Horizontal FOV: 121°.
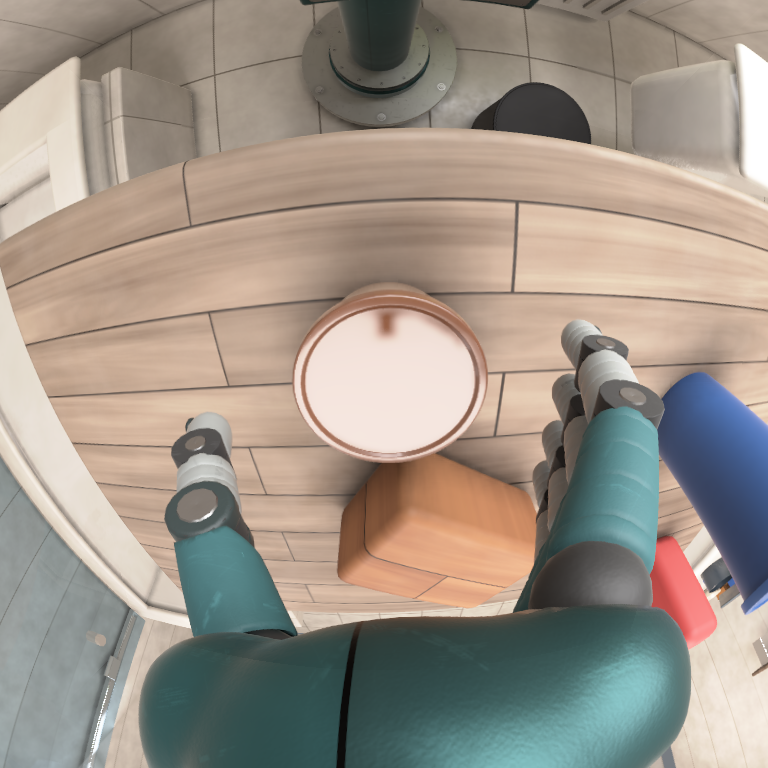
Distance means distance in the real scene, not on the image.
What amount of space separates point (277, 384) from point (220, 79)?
125.3cm

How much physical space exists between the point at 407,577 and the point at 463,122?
1229 mm

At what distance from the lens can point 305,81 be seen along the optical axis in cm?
83.2

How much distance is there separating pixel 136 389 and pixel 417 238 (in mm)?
251

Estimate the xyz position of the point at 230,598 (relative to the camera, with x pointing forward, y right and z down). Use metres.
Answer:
(0.066, -0.034, 0.048)

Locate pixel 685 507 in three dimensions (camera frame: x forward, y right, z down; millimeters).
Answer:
(370, 426, 175)

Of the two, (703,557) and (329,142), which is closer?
(329,142)

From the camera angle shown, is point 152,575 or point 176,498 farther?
point 152,575

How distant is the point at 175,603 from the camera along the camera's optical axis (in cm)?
175.0

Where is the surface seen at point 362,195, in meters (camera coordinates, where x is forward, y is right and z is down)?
(0.191, -0.012, -0.109)

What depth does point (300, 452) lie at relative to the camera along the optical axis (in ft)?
0.957

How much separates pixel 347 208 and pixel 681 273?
254 millimetres

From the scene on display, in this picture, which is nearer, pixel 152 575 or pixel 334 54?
pixel 334 54

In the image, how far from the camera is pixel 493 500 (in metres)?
0.274

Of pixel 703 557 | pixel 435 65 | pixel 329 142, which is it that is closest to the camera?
pixel 329 142

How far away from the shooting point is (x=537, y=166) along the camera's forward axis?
179 mm

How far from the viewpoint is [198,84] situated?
0.825m

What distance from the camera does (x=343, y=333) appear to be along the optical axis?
0.175 m

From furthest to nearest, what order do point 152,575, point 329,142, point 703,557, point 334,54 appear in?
point 152,575
point 703,557
point 334,54
point 329,142

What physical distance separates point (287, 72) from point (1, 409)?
5.671 feet

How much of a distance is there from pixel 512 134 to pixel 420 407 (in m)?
0.173

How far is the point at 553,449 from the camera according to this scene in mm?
134

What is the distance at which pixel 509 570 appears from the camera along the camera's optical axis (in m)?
0.259
